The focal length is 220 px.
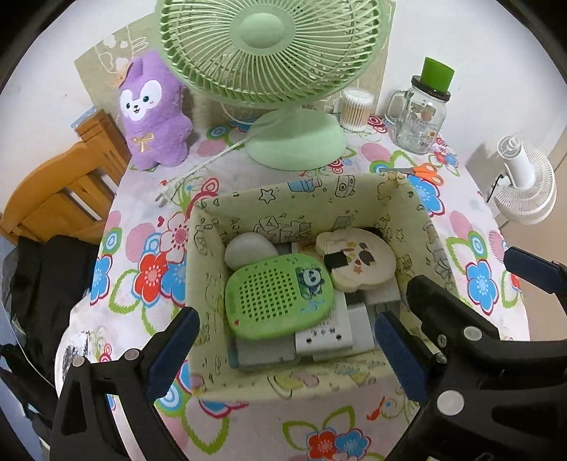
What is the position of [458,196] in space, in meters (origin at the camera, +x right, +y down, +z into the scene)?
(0.303, -0.089, 0.286)

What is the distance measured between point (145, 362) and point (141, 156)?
372 mm

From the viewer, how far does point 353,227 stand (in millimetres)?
227

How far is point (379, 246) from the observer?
8.16 inches

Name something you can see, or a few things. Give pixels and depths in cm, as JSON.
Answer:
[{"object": "green speaker", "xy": [278, 301], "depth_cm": 17.1}, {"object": "fabric bin", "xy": [407, 199], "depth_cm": 17.2}]

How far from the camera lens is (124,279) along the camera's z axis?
0.801 feet

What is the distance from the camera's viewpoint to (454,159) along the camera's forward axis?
1.086 ft

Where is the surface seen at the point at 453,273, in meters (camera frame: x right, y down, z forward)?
(0.227, 0.035, 0.229)

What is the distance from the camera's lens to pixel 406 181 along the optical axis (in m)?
0.171

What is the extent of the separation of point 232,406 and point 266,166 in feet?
1.058

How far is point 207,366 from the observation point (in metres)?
0.124

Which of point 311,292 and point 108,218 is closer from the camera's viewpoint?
point 311,292

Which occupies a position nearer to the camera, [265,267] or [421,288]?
[421,288]

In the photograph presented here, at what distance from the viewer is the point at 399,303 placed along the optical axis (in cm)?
19.9

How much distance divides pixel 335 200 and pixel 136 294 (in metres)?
0.267

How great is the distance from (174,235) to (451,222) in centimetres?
40.8

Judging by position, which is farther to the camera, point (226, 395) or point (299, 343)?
point (299, 343)

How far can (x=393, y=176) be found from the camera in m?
0.172
